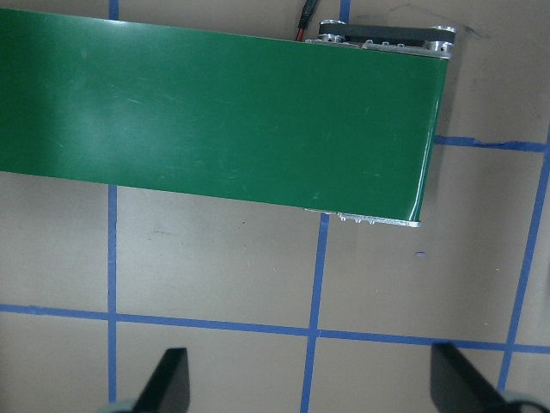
- Which is nearer to us in this shot, pixel (110,93) or pixel (305,311)?
- pixel (110,93)
- Find the depth of pixel (180,292). Give it in centimetres.
- 47.9 centimeters
- camera to pixel (538,346) distance pls
Give it in centimetres.
- 48.4 centimeters
- What is the distance between the camera and pixel (359,196) in centimetres?
- 38.1 centimeters
- Give me the range from the camera to pixel (445,52). Give it in centimetres.
- 35.6 centimeters
